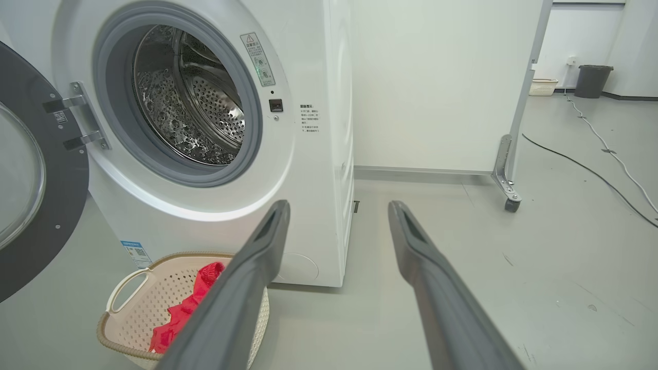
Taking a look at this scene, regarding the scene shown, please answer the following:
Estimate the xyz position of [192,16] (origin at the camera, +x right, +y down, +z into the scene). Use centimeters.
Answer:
(-19.1, -23.8, 34.8)

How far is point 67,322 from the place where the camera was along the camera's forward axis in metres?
0.576

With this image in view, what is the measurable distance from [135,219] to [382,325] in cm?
60.3

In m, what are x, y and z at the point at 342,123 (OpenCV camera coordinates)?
(0.031, -0.124, 0.513)

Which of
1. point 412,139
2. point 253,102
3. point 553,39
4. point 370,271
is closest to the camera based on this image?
point 253,102

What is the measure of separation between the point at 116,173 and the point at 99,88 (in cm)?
18.0

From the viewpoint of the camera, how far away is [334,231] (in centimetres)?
50.3

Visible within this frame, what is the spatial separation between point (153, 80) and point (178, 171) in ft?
1.013

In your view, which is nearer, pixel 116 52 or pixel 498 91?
pixel 116 52

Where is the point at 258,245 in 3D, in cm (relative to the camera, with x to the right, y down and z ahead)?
(-2.0, 1.8, 7.5)

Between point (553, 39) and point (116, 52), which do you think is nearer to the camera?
point (116, 52)

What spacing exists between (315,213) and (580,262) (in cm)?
73.1

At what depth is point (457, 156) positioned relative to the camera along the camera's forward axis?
968mm

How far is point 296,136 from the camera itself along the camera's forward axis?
0.413 m

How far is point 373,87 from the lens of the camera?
889 mm

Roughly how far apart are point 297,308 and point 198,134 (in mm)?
586

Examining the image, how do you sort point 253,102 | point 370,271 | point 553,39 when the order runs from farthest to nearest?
point 553,39 → point 370,271 → point 253,102

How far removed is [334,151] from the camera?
43.1cm

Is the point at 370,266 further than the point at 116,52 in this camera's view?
Yes

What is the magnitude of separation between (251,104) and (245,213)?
0.721 ft

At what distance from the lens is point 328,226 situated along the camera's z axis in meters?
0.500

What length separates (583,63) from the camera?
2.404 meters

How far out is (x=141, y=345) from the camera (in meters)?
0.475
